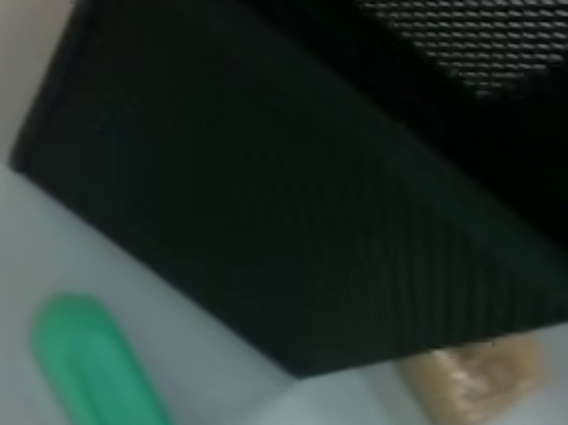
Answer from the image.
<question>The point at (79,291) and the point at (413,248): which of them is farther from the lens?</question>
<answer>point at (79,291)</answer>
<question>Quick check: how far is the point at (232,331) from the point at (79,291) in m? Digits only.</question>
<answer>0.031</answer>
<question>Camera-wise, the point at (319,204) or the point at (91,293), which is closer?</question>
<answer>point at (319,204)</answer>
<question>The point at (242,202) is how far from the camera in m? Digits only.</question>
<answer>0.181</answer>
<question>Guess how far the point at (482,407) is from the lens. I need it in m. Digits only.</question>
<answer>0.243</answer>
<question>The point at (232,331): more than 0.4 meters from the lens or not? (Y/N)</question>
<answer>N</answer>
